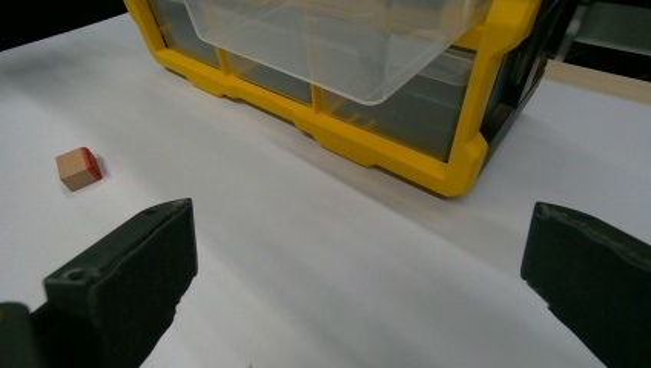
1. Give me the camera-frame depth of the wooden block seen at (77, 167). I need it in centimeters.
27.1
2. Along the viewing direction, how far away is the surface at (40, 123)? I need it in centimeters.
34.8
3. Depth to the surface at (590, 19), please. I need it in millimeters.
1272
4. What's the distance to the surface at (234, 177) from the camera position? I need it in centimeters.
27.3
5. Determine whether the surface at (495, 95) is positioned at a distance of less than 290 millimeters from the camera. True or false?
true
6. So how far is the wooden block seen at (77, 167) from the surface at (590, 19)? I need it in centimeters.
169.6
